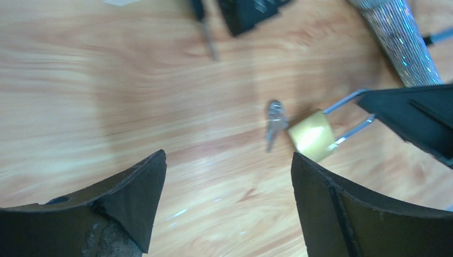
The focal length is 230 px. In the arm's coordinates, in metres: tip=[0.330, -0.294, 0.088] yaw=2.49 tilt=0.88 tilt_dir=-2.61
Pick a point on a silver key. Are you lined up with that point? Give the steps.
Silver key: pixel (277, 120)
Spot straight below the gripper: (195, 141)
Error right in the picture ≈ 0.093 m
Error up in the picture ≈ 0.018 m
Picture right, in the arm's axes = (cos(yaw), sin(yaw)) = (cos(2.49), sin(2.49)) = (-0.795, 0.606)
Picture up, in the arm's axes = (-sin(yaw), cos(yaw)) = (-0.606, -0.795)
Move = error right × picture right + error up × picture up = 0.093 × (-0.795, 0.606) + 0.018 × (-0.606, -0.795) = (-0.085, 0.042) m
Goal = tip + move = (0.330, -0.294) + (-0.085, 0.042) = (0.245, -0.252) m
Distance to move = √((-0.085)² + 0.042²) = 0.095 m
Lined up (within 0.02 m)? 0.095 ≥ 0.02, so no
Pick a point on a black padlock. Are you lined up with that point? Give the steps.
Black padlock: pixel (244, 13)
Spot straight below the gripper: (195, 141)
Error right in the picture ≈ 0.032 m
Error up in the picture ≈ 0.110 m
Picture right, in the arm's axes = (cos(yaw), sin(yaw)) = (cos(2.49), sin(2.49)) = (-0.795, 0.606)
Picture up, in the arm's axes = (-sin(yaw), cos(yaw)) = (-0.606, -0.795)
Move = error right × picture right + error up × picture up = 0.032 × (-0.795, 0.606) + 0.110 × (-0.606, -0.795) = (-0.092, -0.068) m
Goal = tip + move = (0.330, -0.294) + (-0.092, -0.068) = (0.238, -0.362) m
Distance to move = √((-0.092)² + (-0.068)²) = 0.114 m
Lined up (within 0.02 m)? 0.114 ≥ 0.02, so no
